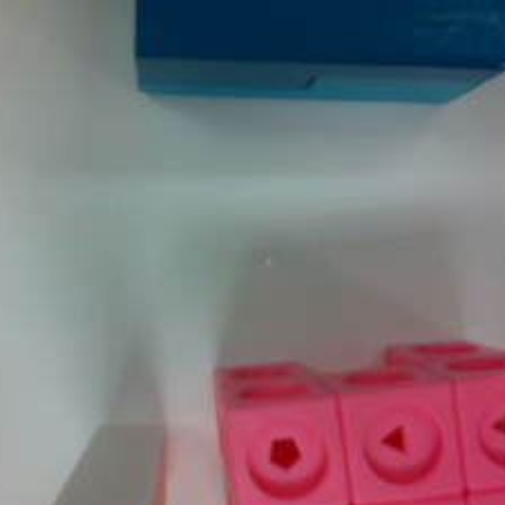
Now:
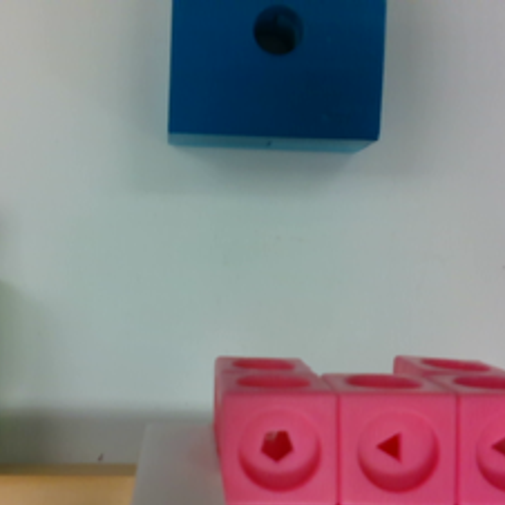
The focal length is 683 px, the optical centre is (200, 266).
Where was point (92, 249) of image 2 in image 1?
[13, 265]
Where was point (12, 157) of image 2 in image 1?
out of view
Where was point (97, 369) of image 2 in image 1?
[23, 466]
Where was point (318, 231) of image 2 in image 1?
[386, 231]
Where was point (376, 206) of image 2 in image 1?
[481, 190]
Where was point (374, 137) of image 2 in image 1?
[499, 64]
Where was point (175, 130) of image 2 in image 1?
[145, 54]
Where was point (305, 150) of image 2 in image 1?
[365, 98]
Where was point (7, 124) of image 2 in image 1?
out of view
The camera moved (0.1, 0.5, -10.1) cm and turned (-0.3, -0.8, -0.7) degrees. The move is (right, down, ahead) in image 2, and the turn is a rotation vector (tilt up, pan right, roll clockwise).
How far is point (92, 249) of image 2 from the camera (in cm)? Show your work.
Same point in image 1: (13, 265)
Lens distortion: small
With the camera's turn undone = (13, 265) rotated by (0.3, 0.8, 0.7) degrees = (23, 259)
Shift in x = 23 - 92 = -69 px
Pixels from centre = 23 - 200 = -177 px
Depth = (focal length * move right - pixels from centre * move ahead) / shift = (683 * 0.1 - (-177) * (-10.1)) / (-69) = (68.3 - 1787.7) / (-69) = -1719.4 / (-69) = 24.9 cm
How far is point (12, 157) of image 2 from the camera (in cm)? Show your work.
Same point in image 1: out of view, so can't triangulate
Depth ≈ 25.4 cm
